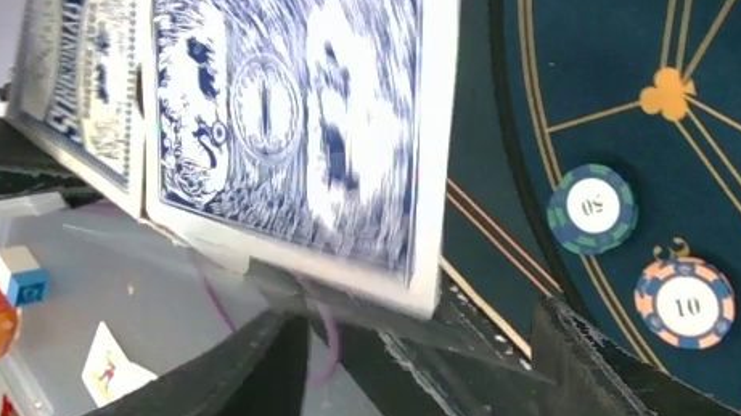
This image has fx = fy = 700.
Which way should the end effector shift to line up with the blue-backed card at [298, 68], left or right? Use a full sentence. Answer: Compared with the jaws, the blue-backed card at [298, 68] is off to the left.
